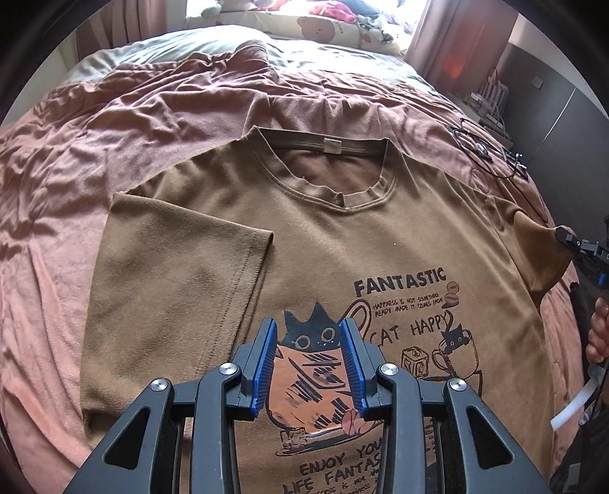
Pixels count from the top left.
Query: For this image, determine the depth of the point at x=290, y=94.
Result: 303 millimetres
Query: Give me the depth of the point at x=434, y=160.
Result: 319 millimetres
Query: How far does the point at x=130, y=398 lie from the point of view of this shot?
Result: 112 millimetres
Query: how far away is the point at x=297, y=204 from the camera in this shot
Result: 229 millimetres
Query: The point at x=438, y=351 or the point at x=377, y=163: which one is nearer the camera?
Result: the point at x=438, y=351
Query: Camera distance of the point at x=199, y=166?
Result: 223 millimetres
